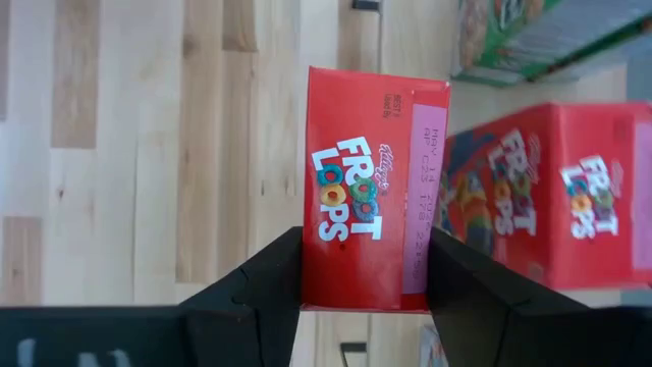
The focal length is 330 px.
To be aimed dead at the box @ [377, 113], I should move in my camera view up.
For the fingers to line up with the box @ [377, 113], the hand should shift three millimetres right.
